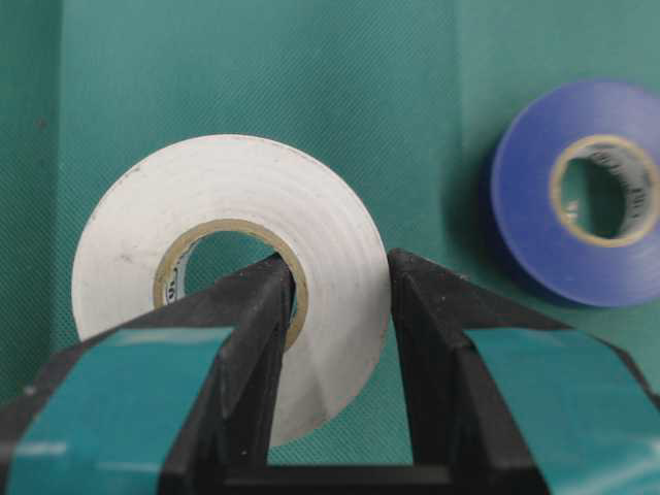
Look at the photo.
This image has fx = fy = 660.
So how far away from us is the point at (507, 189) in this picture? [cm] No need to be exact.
about 21 centimeters

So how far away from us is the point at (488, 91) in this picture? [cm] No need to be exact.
about 23 centimeters

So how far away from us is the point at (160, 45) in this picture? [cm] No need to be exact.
about 23 centimeters

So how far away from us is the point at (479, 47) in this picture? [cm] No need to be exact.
about 24 centimeters

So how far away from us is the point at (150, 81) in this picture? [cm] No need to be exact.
about 23 centimeters

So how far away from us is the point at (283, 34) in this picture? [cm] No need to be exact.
about 23 centimeters

